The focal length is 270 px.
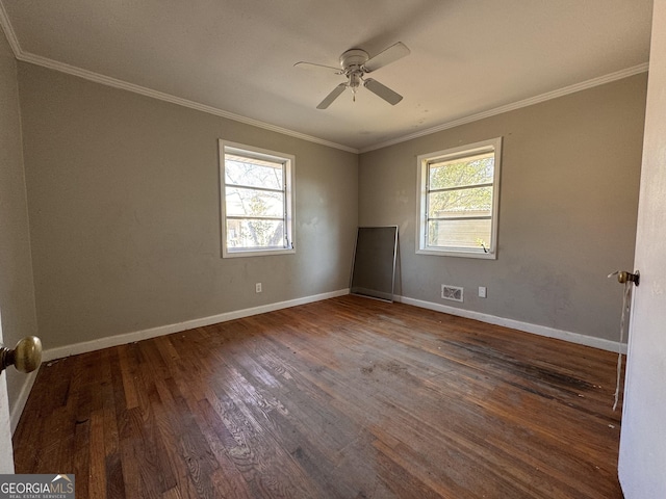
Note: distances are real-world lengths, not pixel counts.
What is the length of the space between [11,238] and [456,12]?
10.7ft

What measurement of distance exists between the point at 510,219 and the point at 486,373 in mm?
1822

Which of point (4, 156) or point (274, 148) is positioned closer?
point (4, 156)

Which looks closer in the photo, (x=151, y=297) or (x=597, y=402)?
(x=597, y=402)

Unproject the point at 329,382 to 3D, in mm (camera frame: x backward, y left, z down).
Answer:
(-2035, 27, 1001)

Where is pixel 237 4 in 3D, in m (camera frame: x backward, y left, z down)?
(-1.68, 0.59, -1.53)

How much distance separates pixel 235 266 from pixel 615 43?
4042mm

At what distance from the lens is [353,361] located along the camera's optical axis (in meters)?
2.36

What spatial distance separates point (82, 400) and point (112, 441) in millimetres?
592

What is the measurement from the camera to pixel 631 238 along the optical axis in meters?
2.41

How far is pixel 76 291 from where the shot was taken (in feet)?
7.96

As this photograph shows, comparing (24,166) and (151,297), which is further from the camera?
(151,297)

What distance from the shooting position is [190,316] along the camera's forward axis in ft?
10.2

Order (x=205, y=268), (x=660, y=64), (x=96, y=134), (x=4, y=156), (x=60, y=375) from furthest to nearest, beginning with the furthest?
(x=205, y=268)
(x=96, y=134)
(x=60, y=375)
(x=4, y=156)
(x=660, y=64)

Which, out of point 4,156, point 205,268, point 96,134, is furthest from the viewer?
point 205,268

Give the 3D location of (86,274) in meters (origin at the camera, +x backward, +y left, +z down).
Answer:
(-2.47, 2.25, 0.23)

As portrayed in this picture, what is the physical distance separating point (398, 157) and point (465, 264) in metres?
1.89

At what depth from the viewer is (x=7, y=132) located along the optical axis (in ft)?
6.02

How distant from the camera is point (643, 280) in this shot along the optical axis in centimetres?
103

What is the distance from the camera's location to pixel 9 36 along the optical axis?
1.91 m

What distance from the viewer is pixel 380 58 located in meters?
1.93

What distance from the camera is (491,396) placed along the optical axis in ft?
6.08

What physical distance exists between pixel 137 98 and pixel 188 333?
8.10 feet
